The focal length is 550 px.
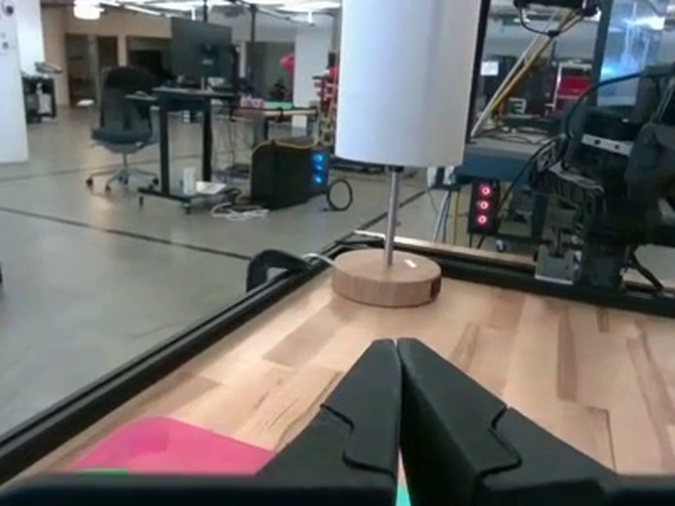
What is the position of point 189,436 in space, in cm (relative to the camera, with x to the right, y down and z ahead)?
(-7.9, 9.8, 29.0)

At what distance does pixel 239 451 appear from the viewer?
28.5 centimetres

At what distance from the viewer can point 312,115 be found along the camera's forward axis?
4.962 metres

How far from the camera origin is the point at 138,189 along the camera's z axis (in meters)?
4.800

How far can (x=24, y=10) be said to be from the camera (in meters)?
5.651

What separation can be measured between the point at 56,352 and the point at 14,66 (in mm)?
3881

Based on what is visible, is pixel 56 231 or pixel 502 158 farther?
pixel 56 231

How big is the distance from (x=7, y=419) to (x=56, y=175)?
13.226 feet

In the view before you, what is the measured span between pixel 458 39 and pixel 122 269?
117.39 inches

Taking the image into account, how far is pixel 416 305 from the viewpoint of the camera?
26.12 inches

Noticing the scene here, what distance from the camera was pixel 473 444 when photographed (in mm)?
64

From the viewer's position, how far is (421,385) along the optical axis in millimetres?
83

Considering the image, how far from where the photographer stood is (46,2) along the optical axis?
5.818 meters

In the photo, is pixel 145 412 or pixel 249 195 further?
pixel 249 195

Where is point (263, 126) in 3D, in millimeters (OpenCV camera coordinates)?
(-672, -1148, 5010)

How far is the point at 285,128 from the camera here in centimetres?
526.9

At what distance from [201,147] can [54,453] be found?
491.1cm

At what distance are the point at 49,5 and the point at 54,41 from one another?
13.73 inches

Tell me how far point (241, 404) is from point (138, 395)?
0.083 metres

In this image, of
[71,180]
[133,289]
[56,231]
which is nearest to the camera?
[133,289]

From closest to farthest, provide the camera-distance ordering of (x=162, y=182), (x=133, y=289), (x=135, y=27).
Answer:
(x=133, y=289)
(x=162, y=182)
(x=135, y=27)

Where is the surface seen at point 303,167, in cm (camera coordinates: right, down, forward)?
(-28.7, -73.6, 472.3)

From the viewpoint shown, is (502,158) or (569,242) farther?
(502,158)
